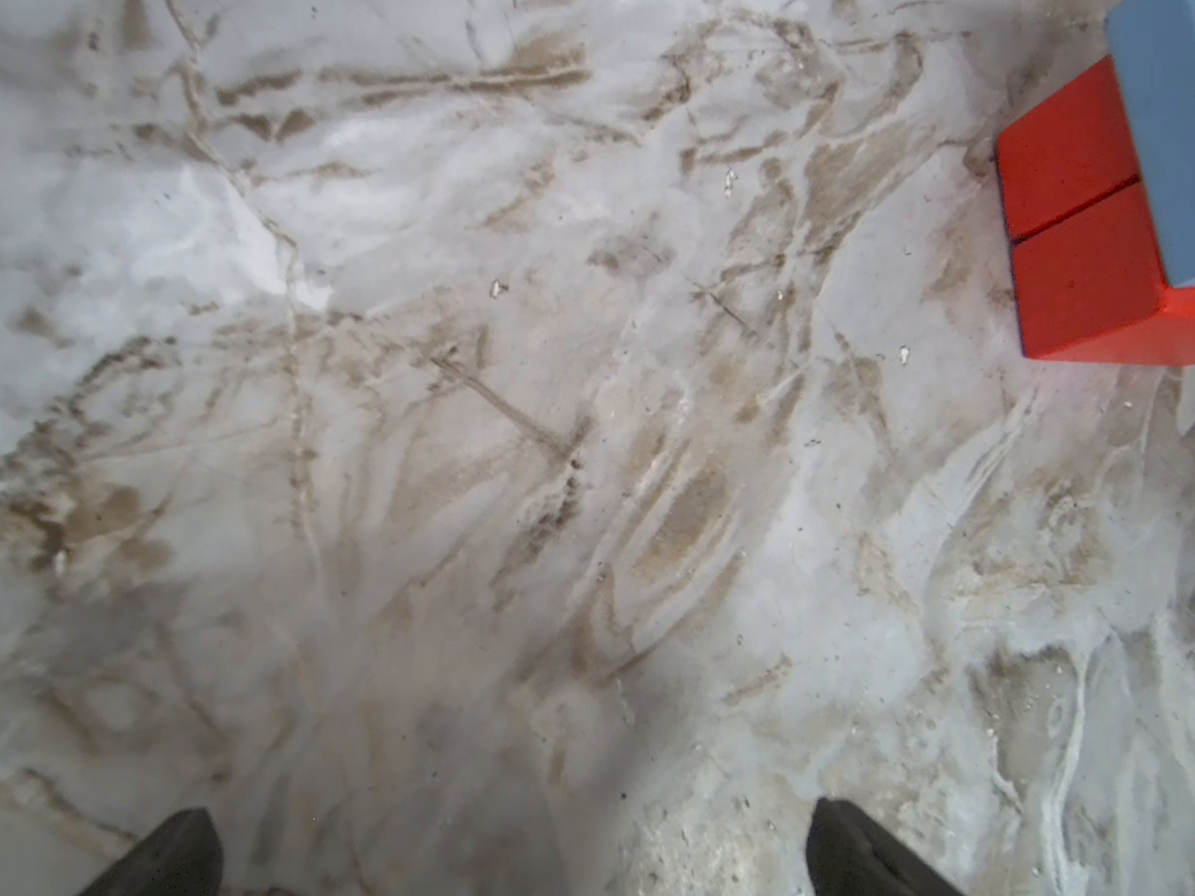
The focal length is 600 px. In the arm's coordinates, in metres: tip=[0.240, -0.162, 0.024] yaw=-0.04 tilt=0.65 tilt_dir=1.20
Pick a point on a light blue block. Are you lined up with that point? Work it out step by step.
Light blue block: at (1193, 26)
Where the gripper would land if it went straight down: (486, 809)
Gap right in the picture ~ 0.135 m
Gap up in the picture ~ 0.145 m
Picture right, in the arm's axes = (cos(yaw), sin(yaw)) = (cos(-0.04), sin(-0.04)) = (0.999, -0.040)
Picture up, in the arm's axes = (-sin(yaw), cos(yaw)) = (0.040, 0.999)
Move = gap right * picture right + gap up * picture up = 0.135 * (0.999, -0.040) + 0.145 * (0.040, 0.999) = (0.141, 0.139) m
Target = tip + move = (0.240, -0.162) + (0.141, 0.139) = (0.381, -0.023) m
Length of the move = sqrt(0.141**2 + 0.139**2) = 0.198 m
Lined up (within 0.02 m)? 0.198 >= 0.02, so no
